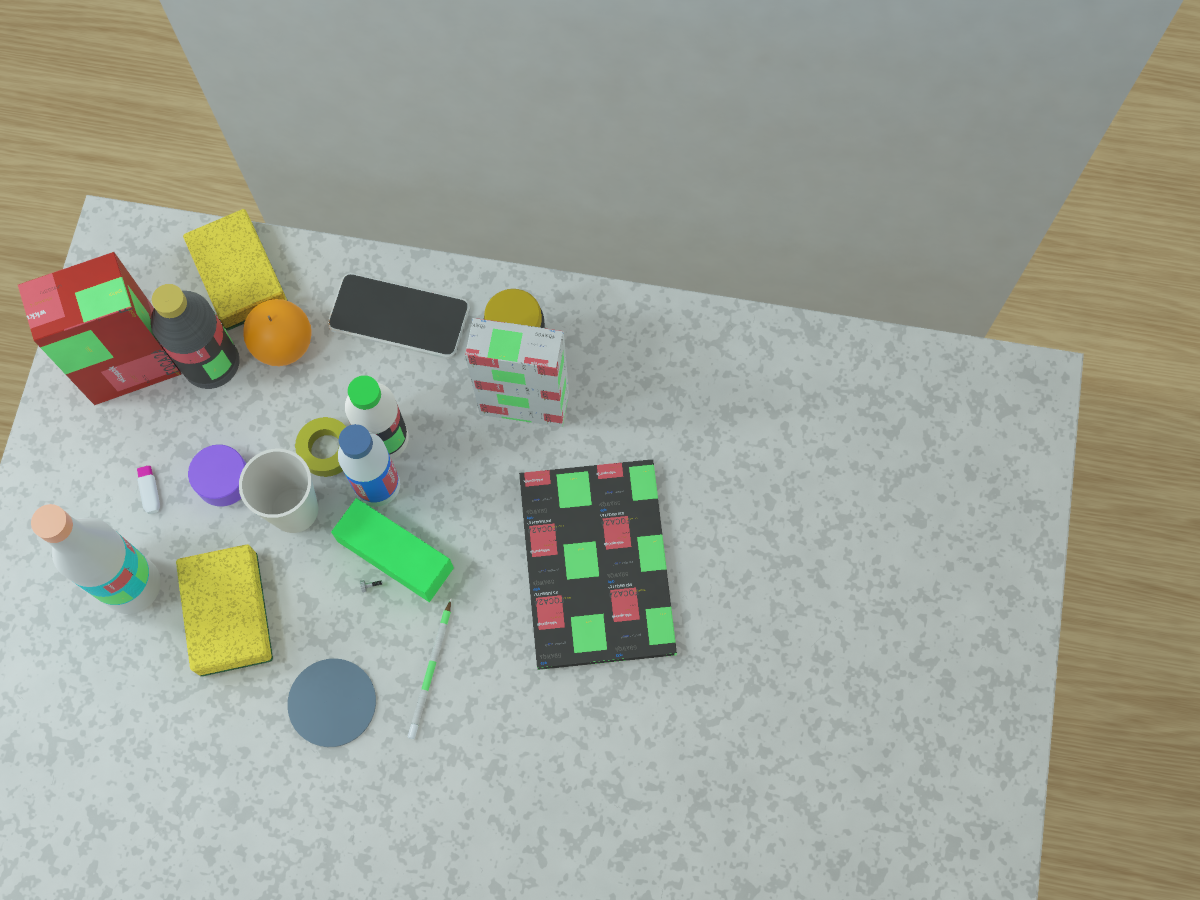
The block located at x=392, y=550 and the spot at pixel x=1048, y=594: distance? Round it. Answer: 0.6 meters.
The pen located at x=430, y=671 and the spot at pixel x=336, y=693: distance? Round it. Answer: 0.1 meters.
The spot at pixel x=976, y=642 and the coaster located at x=331, y=702: distance? Round it. Answer: 0.6 meters.
The spot at pixel x=1065, y=621 and the spot at pixel x=619, y=334: distance? Round it. Answer: 1.0 meters.
